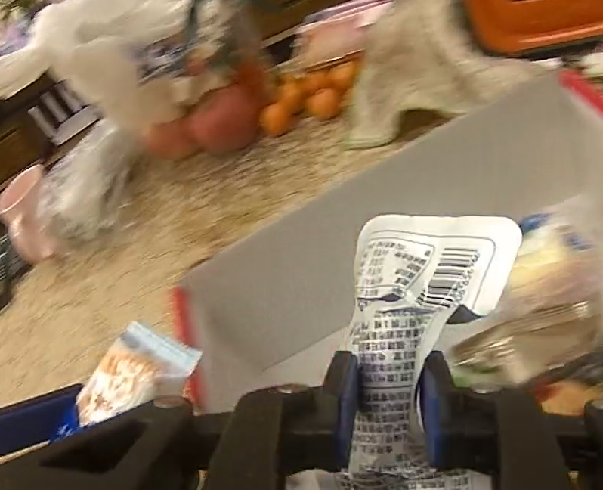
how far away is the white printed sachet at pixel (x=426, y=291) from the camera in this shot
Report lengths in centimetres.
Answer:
14.3 centimetres
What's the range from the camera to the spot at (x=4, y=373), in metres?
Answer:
0.586 metres
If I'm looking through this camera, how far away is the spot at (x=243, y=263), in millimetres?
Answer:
346 millimetres
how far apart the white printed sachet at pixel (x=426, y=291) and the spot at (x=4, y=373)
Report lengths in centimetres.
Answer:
60.5 centimetres
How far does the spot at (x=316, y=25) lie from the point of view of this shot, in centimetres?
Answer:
64.8 centimetres
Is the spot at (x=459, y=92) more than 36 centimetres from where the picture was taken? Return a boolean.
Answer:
True
